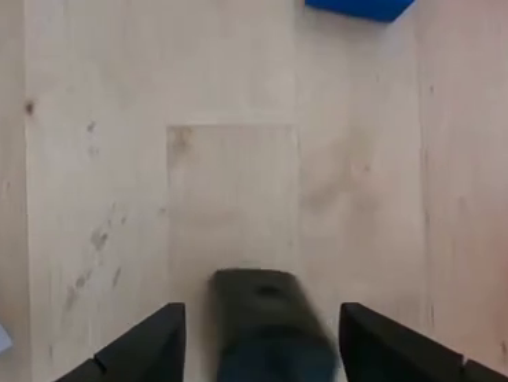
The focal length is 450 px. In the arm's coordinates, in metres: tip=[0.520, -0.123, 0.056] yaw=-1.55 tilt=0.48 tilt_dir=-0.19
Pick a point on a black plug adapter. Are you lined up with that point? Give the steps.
Black plug adapter: pixel (268, 351)
Going straight down, the gripper lands at: (262, 318)
Gap right in the picture ~ 0.000 m
Gap up in the picture ~ -0.007 m
Picture right, in the arm's axes = (cos(yaw), sin(yaw)) = (cos(-1.55), sin(-1.55)) = (0.021, -1.000)
Picture up, in the arm's axes = (-sin(yaw), cos(yaw)) = (1.000, 0.021)
Move = gap right * picture right + gap up * picture up = 0.000 * (0.021, -1.000) + (-0.007) * (1.000, 0.021) = (-0.007, 0.000) m
New position = tip + move = (0.520, -0.123) + (-0.007, 0.000) = (0.513, -0.123) m
Distance to move = sqrt((-0.007)**2 + 0.000**2) = 0.007 m
Lined up (within 0.02 m)? 0.007 < 0.02, so yes
